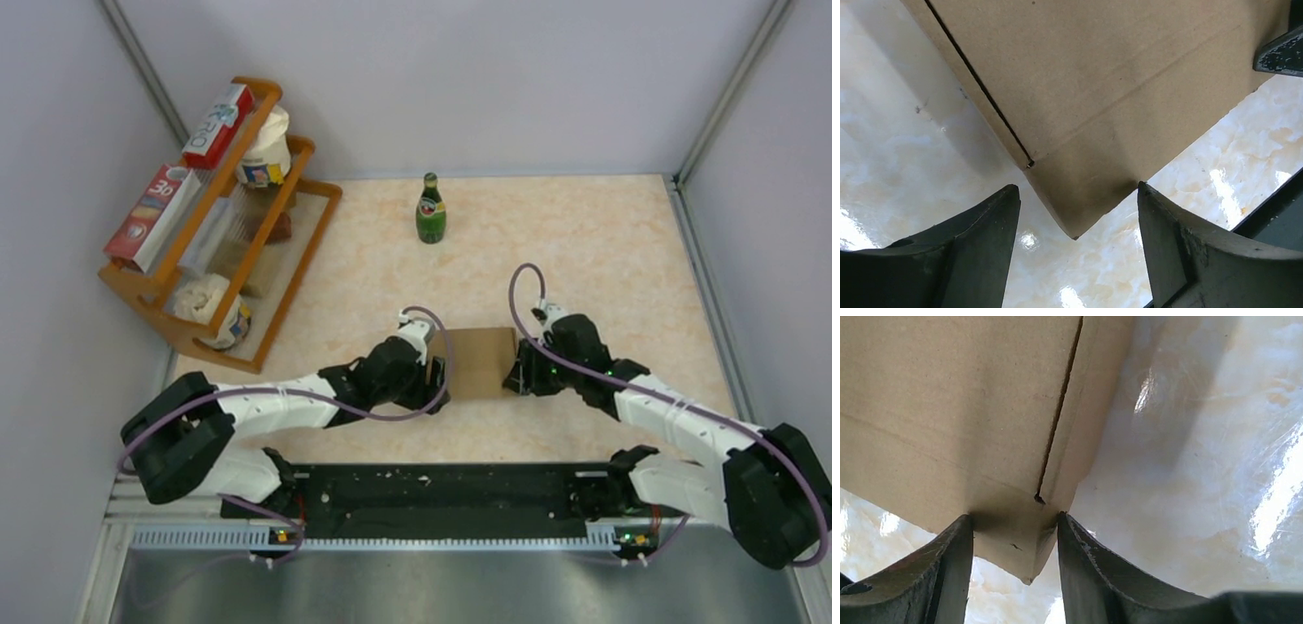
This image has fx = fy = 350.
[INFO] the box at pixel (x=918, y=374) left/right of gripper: left
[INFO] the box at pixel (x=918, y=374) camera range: 13.9cm
